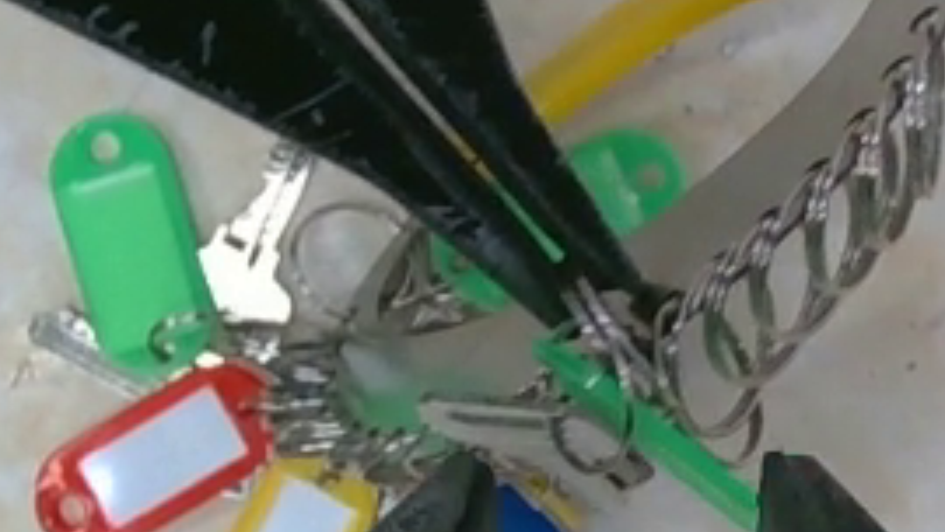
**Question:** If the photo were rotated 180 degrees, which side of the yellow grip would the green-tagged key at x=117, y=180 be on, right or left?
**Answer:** right

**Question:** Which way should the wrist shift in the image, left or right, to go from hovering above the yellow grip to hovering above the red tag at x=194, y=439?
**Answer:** left

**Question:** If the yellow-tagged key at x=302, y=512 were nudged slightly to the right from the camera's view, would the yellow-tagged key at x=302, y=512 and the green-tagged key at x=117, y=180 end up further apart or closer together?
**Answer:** further apart

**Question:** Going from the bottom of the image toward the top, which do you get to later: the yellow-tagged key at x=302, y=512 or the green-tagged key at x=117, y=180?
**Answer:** the green-tagged key

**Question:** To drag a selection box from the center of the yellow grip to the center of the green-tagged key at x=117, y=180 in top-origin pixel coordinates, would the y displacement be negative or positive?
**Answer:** positive

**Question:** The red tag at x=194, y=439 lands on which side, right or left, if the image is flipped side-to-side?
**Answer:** right

